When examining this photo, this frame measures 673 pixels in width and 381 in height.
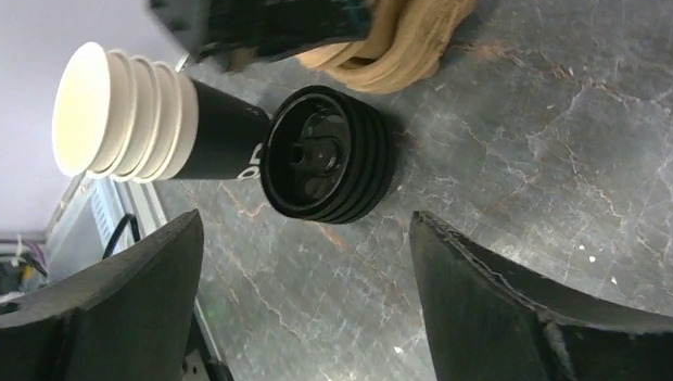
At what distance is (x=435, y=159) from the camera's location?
311 millimetres

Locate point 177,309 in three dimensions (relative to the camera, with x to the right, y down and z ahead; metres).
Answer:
(-0.038, 0.029, 0.112)

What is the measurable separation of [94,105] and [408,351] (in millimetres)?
255

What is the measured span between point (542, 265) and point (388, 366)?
0.402 ft

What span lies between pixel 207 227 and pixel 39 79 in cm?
28.5

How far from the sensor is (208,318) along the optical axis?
44.4 cm

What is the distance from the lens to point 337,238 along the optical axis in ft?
1.166

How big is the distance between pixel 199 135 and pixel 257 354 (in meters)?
0.193

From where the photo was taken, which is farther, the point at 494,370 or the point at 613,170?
the point at 613,170

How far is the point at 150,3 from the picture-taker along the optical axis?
0.545ft

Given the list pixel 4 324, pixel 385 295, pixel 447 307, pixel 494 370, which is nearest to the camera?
pixel 4 324

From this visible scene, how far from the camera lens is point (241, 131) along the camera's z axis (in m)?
0.360

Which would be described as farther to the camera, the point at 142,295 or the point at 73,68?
the point at 73,68

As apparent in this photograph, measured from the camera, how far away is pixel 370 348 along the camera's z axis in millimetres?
330

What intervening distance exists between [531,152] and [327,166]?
125 mm

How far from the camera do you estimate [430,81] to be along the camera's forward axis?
1.042 feet

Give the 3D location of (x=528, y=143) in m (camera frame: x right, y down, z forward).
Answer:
(0.110, -0.027, 0.275)

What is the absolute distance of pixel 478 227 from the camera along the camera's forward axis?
290 mm

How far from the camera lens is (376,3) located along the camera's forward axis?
22.3 cm

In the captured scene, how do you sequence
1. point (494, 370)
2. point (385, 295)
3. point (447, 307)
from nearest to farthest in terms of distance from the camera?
point (494, 370), point (447, 307), point (385, 295)

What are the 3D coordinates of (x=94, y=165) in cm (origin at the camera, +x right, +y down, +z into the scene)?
(-15.3, -1.6, 28.8)

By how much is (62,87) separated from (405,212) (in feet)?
0.835
